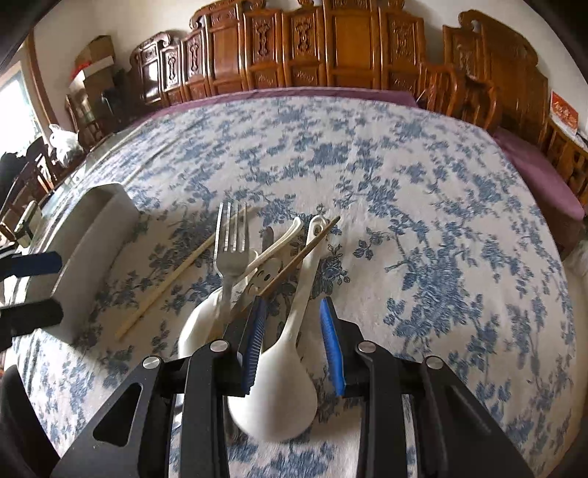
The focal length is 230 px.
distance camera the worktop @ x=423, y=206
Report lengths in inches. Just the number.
8.2
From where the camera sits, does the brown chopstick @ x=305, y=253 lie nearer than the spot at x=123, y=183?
Yep.
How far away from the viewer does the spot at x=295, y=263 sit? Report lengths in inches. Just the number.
6.9
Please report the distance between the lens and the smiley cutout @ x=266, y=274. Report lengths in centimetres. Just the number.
17.0
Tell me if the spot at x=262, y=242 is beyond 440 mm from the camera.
Nope.
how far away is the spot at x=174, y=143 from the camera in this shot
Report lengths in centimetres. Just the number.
38.8
